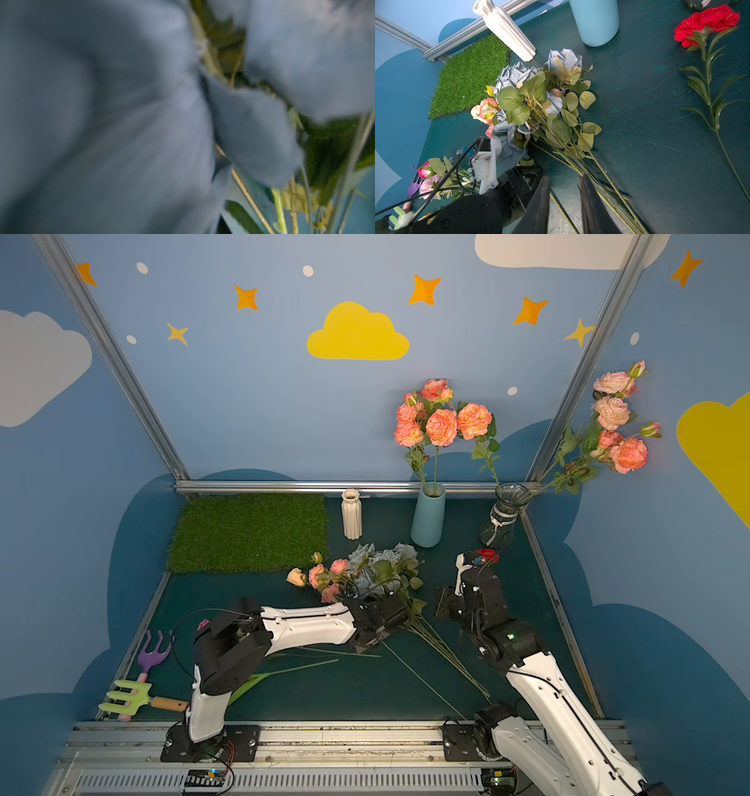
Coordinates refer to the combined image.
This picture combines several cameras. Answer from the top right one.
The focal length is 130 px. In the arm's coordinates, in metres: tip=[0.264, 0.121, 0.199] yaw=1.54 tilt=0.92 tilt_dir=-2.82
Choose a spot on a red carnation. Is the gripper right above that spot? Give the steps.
Red carnation: pixel (707, 24)
Going straight down, the gripper lands at: (603, 174)
Gap right in the image ≈ 0.197 m
Gap up in the image ≈ 0.214 m
Image right, in the arm's axes = (cos(yaw), sin(yaw)) = (cos(1.54), sin(1.54)) = (0.031, 1.000)
Image up, in the arm's axes = (-sin(yaw), cos(yaw)) = (-1.000, 0.031)
Move = gap right × image right + gap up × image up = 0.197 × (0.031, 1.000) + 0.214 × (-1.000, 0.031) = (-0.208, 0.204) m
New position = tip + move = (0.264, 0.121) + (-0.208, 0.204) = (0.056, 0.325) m
Length of the move = √((-0.208)² + 0.204²) = 0.291 m
Lined up (within 0.02 m)? 0.291 ≥ 0.02, so no
